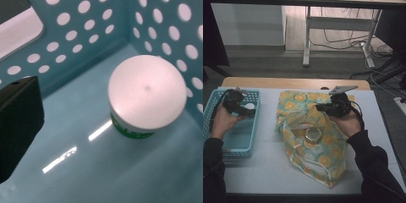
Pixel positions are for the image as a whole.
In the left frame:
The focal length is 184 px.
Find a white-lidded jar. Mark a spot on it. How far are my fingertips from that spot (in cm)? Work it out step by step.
Where the fingertips would meet: at (125, 93), depth ≈ 10.8 cm
White-lidded jar: at (146, 93), depth ≈ 9.3 cm
Ahead = object depth - fingertip depth = 9.3 - 10.8 = -1.5 cm
Right of the fingertips ≈ 1.0 cm
Down from the fingertips ≈ 0.1 cm
Total distance = sqrt(ahead^2 + right^2 + down^2) = sqrt((-1.5)^2 + 1.0^2 + 0.1^2) = 1.8 cm
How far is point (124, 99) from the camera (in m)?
0.093
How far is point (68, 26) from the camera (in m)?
0.120
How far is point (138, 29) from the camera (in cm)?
13.8
